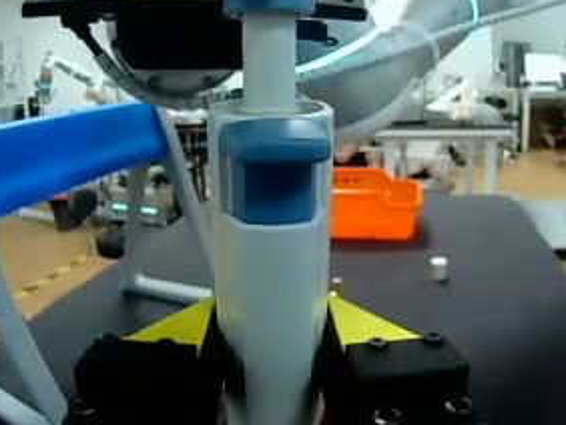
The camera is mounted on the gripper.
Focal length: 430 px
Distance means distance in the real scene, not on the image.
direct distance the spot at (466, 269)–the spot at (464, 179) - 3.229 m
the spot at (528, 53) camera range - 4.498 m
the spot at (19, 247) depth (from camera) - 2.624 m
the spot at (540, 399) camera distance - 0.316 m
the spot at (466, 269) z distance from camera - 0.579 m
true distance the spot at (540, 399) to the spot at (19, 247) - 3.120 m
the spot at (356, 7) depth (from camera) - 0.154 m
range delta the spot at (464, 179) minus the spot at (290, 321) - 3.412 m
